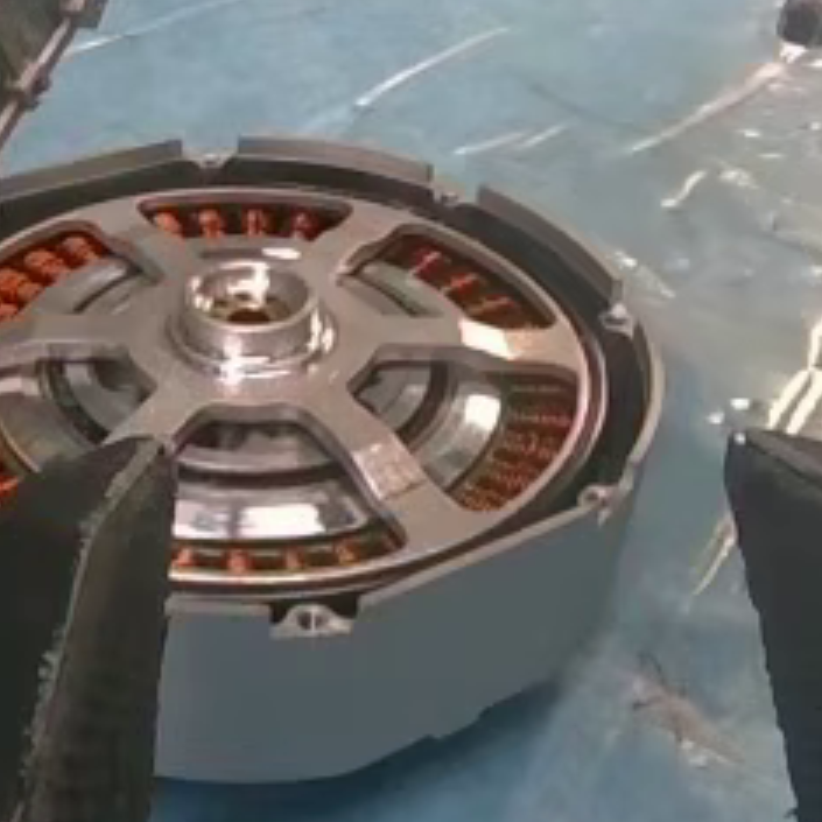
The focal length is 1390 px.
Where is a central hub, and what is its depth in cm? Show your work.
Position in the image: (246, 316)
Opposite edges: (176, 314), (320, 314)
Span in the image = 320 − 176 = 144 px
True span ≈ 1.6 cm
Depth = focal length × true span / span in the image = 1390 × 1.6 / 144 = 15.4 cm
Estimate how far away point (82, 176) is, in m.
0.186
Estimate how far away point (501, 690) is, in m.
0.144
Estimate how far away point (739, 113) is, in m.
0.299
